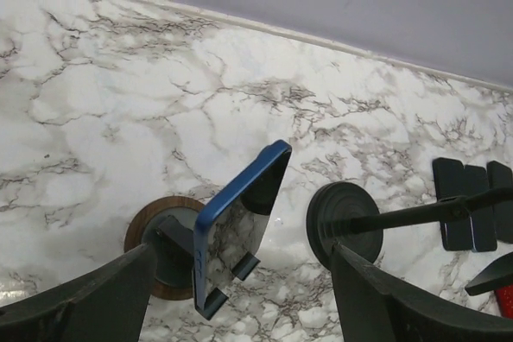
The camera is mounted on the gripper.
Q: To group a napkin with the black stand near (x=345, y=218), which side of the photo, left or right, should it be placed on?
A: right
Q: Drag the black stand near (x=345, y=218) horizontally toward the nearest side edge of the frame. Which of its sides is at the front, left or right?
A: right
